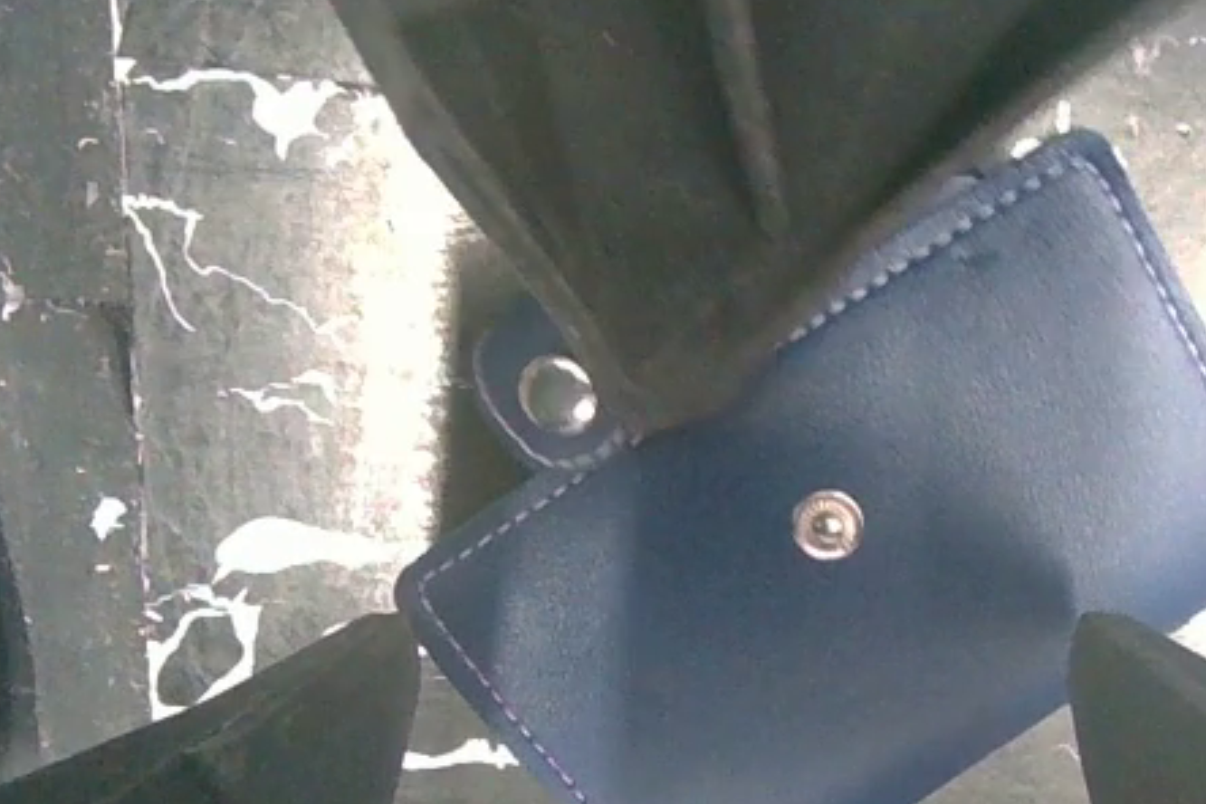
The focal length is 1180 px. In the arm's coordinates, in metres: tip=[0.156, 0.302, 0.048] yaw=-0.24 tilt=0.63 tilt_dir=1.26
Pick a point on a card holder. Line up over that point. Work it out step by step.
Card holder: pixel (767, 596)
Spot straight below the gripper: (694, 617)
Error right in the picture ≈ 0.010 m
Error up in the picture ≈ 0.002 m
Picture right, in the arm's axes = (cos(yaw), sin(yaw)) = (cos(-0.24), sin(-0.24)) = (0.971, -0.238)
Picture up, in the arm's axes = (-sin(yaw), cos(yaw)) = (0.238, 0.971)
Move = error right × picture right + error up × picture up = 0.010 × (0.971, -0.238) + 0.002 × (0.238, 0.971) = (0.010, 0.000) m
Goal = tip + move = (0.156, 0.302) + (0.010, 0.000) = (0.166, 0.302) m
Length of the move = √(0.010² + 0.000²) = 0.010 m
Lined up before moving (within 0.02 m)? 0.010 < 0.02, so yes
